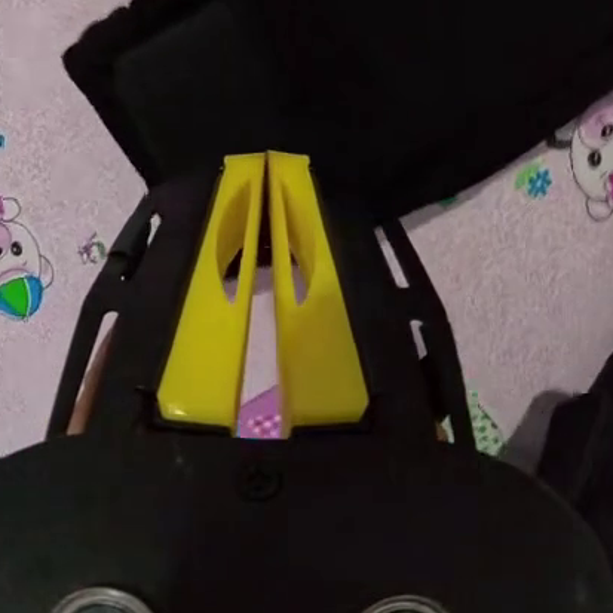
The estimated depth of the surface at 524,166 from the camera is 31 cm.
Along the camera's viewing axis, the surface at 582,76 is 27 cm out.
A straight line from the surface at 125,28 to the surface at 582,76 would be 37 cm long.
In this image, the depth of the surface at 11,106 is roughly 30 cm.
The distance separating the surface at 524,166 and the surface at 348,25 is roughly 19 cm.
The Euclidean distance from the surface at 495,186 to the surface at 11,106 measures 45 cm.
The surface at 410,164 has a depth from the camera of 29 cm.
